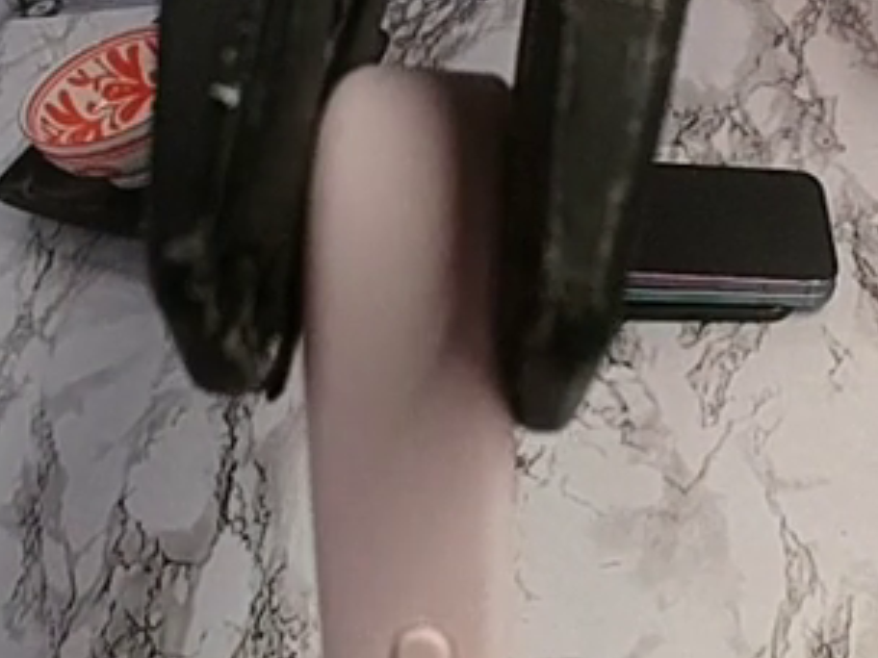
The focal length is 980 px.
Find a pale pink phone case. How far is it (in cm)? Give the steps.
Location: (408, 561)
Opposite edges: (316, 516), (512, 511)
Apparent size = √((512 - 316)² + (516 - 511)²) = 196 px
True size ≈ 1.1 cm
Depth = focal length × true size / apparent size = 980 × 1.1 / 196 = 5.5 cm
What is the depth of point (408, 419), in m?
0.054
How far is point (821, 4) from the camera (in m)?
0.558
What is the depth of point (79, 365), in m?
0.469
